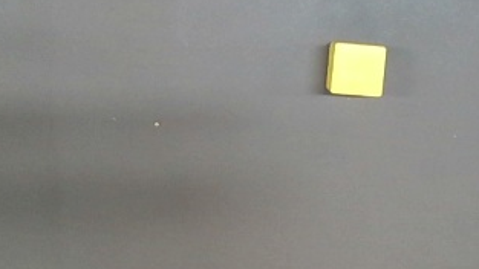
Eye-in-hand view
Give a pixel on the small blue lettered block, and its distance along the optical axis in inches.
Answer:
not in frame
